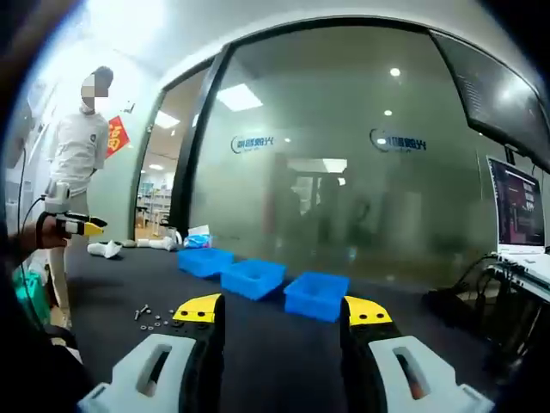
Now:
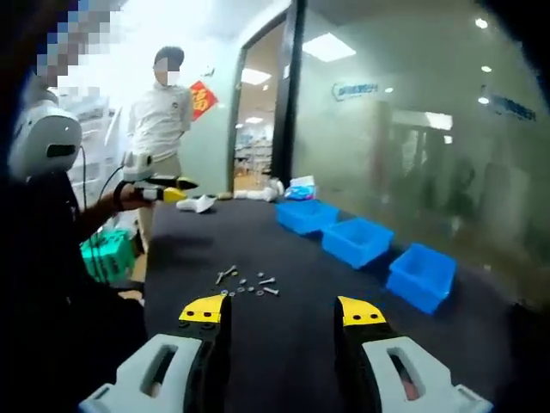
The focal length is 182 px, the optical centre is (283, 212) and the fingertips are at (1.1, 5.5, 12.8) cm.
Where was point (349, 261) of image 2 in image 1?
[247, 295]
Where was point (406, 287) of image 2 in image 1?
[304, 304]
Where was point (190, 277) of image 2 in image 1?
[110, 314]
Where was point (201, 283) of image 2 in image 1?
[121, 320]
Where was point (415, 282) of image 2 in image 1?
[311, 299]
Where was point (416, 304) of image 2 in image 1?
[319, 316]
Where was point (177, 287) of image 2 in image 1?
[101, 324]
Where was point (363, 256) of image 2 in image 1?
[261, 289]
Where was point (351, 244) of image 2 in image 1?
[248, 279]
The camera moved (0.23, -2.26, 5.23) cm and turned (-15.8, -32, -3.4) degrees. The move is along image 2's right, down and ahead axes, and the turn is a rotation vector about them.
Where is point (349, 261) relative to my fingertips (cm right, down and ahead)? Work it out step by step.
Same point in image 1: (247, 295)
Lens distortion: too large to triangulate
Depth by eye ≈ 34.9 cm
Right of the camera ≈ 13.5 cm
Down from the camera ≈ 10.3 cm
From the fingertips = (right, down, depth) - fingertips = (13.5, 10.3, 34.9) - (1.1, 5.5, 12.8) = (12.4, 4.8, 22.1) cm
Between the fingers? no
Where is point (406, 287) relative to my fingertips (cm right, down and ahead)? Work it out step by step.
Same point in image 1: (304, 304)
Lens distortion: too large to triangulate
Depth by eye ≈ 23.3 cm
Right of the camera ≈ 20.5 cm
Down from the camera ≈ 12.6 cm
From the fingertips = (right, down, depth) - fingertips = (20.5, 12.6, 23.3) - (1.1, 5.5, 12.8) = (19.4, 7.1, 10.5) cm
Between the fingers? no
